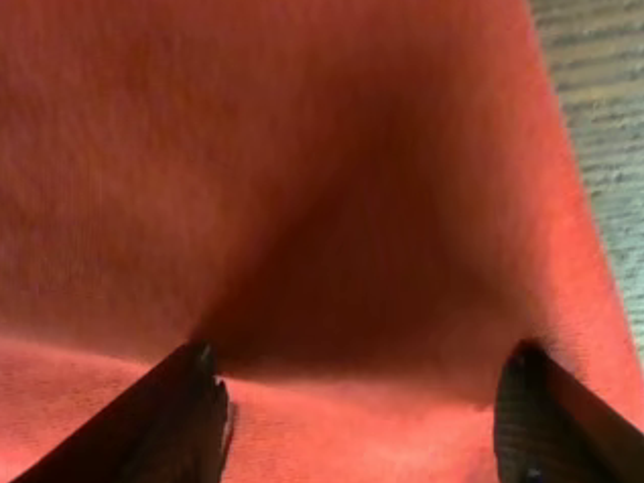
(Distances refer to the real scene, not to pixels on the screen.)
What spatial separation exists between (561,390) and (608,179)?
3.5 cm

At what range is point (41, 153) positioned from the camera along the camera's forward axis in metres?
0.104

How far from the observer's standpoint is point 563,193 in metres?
0.100

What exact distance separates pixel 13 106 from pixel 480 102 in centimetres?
7.0

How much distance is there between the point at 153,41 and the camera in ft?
0.318

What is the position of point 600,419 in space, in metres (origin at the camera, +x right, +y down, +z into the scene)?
(0.033, 0.021, 0.076)

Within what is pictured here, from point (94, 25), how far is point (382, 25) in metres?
0.041

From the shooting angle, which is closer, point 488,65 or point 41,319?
point 488,65

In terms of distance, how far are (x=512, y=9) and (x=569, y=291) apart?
0.045 metres

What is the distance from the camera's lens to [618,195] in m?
0.100

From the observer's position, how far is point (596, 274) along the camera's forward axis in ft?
0.343

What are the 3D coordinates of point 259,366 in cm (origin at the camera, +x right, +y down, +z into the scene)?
(-1.1, 2.2, 11.4)

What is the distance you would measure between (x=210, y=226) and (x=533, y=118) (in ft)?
0.172

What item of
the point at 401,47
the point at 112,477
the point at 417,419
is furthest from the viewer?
the point at 417,419

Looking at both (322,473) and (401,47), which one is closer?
(401,47)

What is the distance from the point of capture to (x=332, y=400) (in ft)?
0.380

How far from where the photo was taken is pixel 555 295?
105 millimetres

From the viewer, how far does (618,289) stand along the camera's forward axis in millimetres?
106

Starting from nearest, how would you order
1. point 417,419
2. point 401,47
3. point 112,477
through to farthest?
point 112,477 → point 401,47 → point 417,419

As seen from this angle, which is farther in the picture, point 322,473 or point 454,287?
point 322,473

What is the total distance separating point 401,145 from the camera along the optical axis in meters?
0.098

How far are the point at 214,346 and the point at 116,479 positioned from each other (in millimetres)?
47

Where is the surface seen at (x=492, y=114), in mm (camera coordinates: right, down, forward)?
(25, -19, 96)
